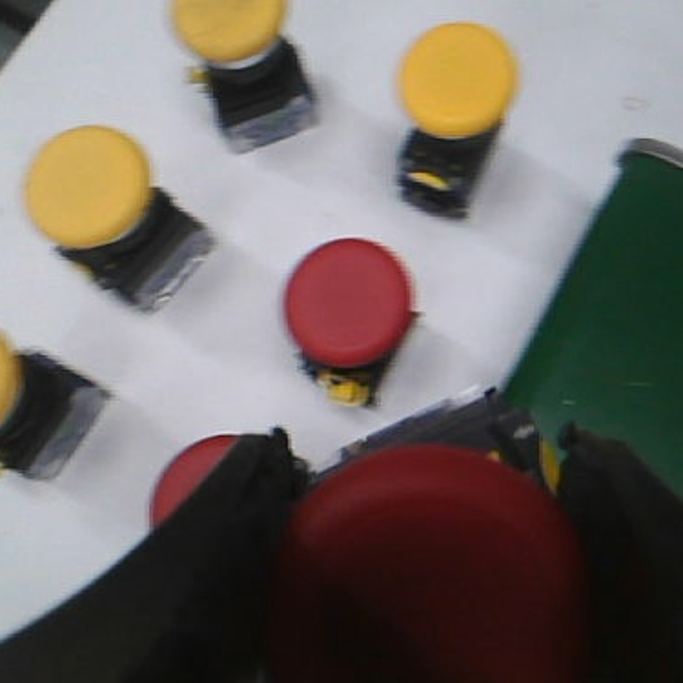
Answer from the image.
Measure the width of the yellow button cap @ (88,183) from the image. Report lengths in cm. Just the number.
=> 3.7
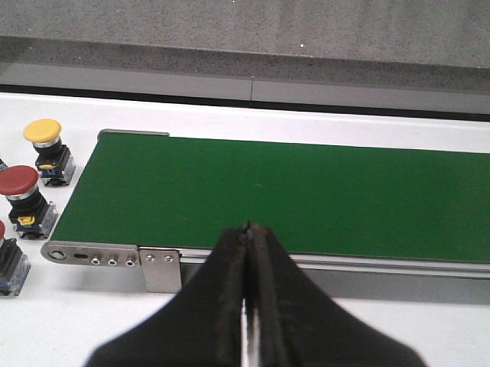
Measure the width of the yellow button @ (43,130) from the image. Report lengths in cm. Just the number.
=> 3.7
